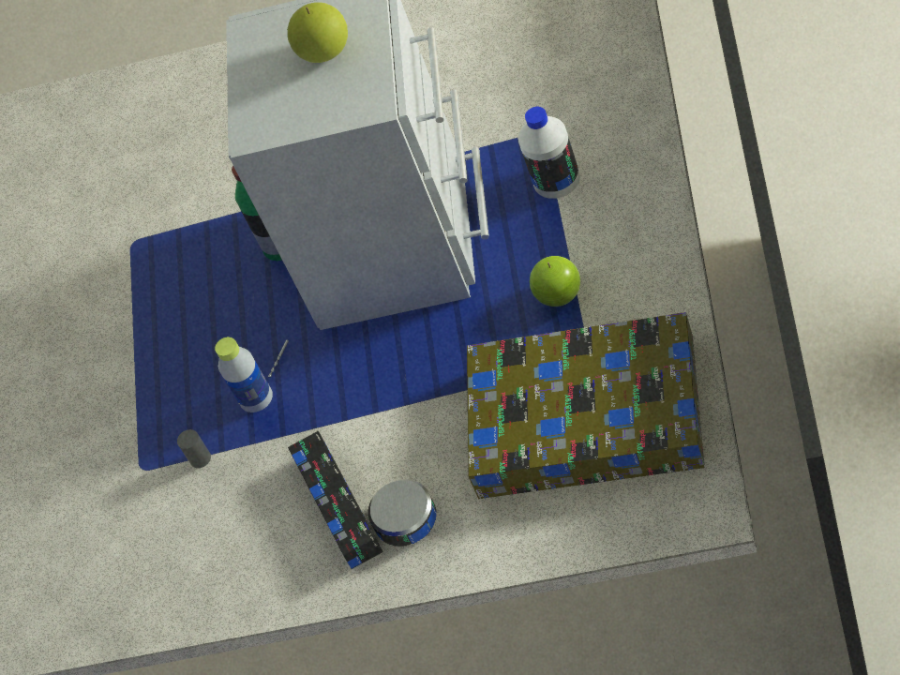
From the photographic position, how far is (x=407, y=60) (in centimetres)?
271.6

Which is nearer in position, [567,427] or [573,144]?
[567,427]

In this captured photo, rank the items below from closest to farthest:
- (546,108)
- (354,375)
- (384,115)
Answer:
(384,115) → (354,375) → (546,108)

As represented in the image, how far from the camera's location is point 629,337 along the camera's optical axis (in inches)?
107.41

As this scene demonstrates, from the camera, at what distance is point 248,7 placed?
4.552 m

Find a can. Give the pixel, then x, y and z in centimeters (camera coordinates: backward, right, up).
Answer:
(402, 513), at (-268.6, -6.1, -22.6)

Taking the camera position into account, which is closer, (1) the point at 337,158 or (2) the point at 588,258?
(1) the point at 337,158

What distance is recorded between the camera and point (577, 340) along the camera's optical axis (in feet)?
9.009

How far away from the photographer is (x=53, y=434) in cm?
295.1

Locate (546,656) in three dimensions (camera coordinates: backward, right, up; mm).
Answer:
(-3463, 159, -530)

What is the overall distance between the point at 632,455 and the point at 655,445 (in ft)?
0.104

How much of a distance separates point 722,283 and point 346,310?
110.9 cm

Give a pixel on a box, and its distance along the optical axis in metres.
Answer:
(335, 500), 2.721 metres

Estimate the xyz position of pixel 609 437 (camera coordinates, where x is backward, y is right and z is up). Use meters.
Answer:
(-2.647, 0.203, -0.127)

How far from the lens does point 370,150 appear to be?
2.647 meters

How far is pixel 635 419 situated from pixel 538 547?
0.669ft

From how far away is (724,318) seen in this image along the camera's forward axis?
376.5 centimetres

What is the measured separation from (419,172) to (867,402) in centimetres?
121.7

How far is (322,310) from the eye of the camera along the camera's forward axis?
290.3 centimetres
